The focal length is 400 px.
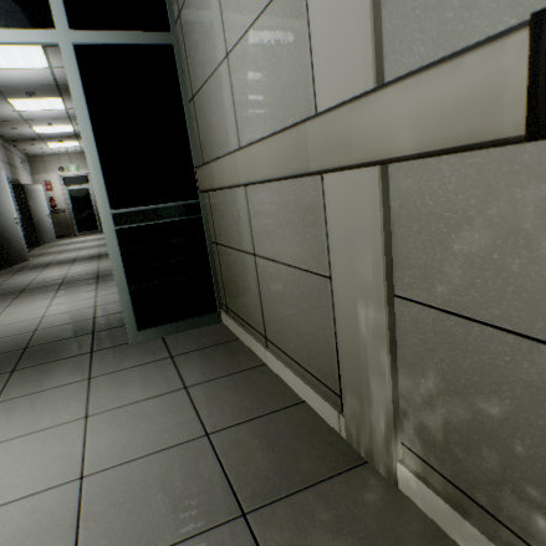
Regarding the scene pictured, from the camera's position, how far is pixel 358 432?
142cm

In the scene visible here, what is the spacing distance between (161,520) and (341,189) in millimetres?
1200

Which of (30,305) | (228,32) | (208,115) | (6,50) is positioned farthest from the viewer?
(6,50)

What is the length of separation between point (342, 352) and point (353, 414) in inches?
9.3

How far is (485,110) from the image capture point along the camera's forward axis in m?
0.72

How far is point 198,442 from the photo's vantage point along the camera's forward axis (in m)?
1.64

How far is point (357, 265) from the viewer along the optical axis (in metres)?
1.23

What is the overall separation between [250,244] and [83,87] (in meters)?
1.55

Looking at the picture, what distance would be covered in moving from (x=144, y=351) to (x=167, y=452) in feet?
4.13

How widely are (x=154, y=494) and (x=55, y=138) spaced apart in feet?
46.6

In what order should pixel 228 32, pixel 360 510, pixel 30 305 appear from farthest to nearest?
1. pixel 30 305
2. pixel 228 32
3. pixel 360 510

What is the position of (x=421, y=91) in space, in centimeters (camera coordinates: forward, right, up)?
(85, 31, 37)

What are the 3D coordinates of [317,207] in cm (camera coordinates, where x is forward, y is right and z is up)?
(144, 16, 23)

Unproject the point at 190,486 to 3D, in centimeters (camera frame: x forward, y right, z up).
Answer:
(138, -29, -77)

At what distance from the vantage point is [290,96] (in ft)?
4.83

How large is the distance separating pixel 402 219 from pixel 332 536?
92 centimetres

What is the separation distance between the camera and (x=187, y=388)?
2.13m

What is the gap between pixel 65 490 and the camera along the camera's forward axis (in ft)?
4.74

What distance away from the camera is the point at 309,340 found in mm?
1727

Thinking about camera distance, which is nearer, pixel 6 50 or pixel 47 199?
pixel 6 50

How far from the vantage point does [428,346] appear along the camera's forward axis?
1.04 metres

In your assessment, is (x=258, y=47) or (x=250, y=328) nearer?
(x=258, y=47)

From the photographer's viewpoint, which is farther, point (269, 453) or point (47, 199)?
point (47, 199)
